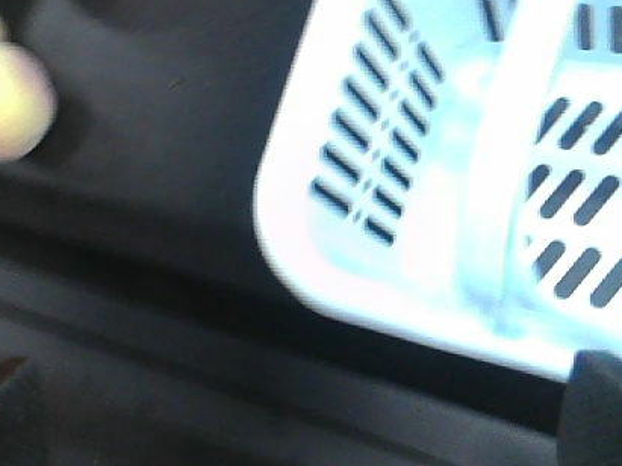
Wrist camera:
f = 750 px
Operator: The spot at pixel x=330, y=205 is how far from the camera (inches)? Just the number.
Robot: 13.6
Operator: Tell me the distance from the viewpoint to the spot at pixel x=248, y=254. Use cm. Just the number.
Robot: 47.9
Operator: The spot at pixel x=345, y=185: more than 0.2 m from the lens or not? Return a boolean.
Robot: true
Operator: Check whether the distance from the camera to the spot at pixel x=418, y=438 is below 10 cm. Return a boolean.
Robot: false
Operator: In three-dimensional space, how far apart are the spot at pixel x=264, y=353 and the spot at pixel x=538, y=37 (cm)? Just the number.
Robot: 24.6
